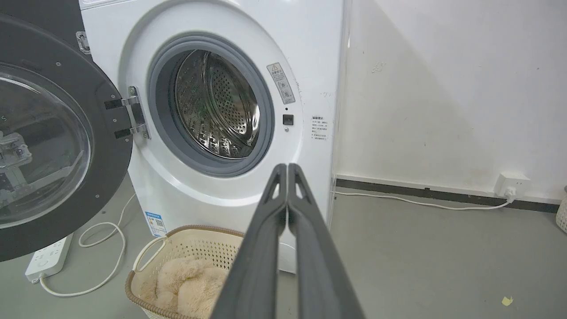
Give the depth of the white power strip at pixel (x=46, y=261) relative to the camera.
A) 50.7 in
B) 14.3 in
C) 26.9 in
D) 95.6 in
C) 26.9 in
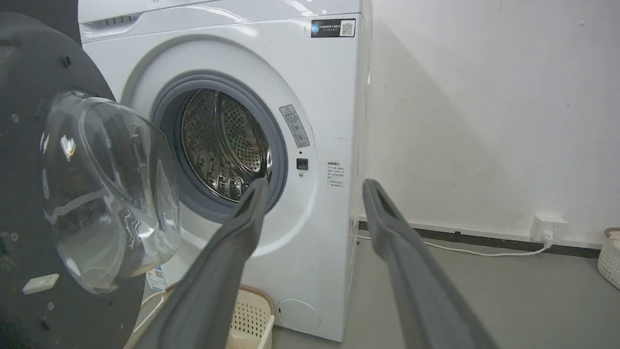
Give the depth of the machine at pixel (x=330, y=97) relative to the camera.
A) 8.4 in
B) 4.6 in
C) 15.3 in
C) 15.3 in
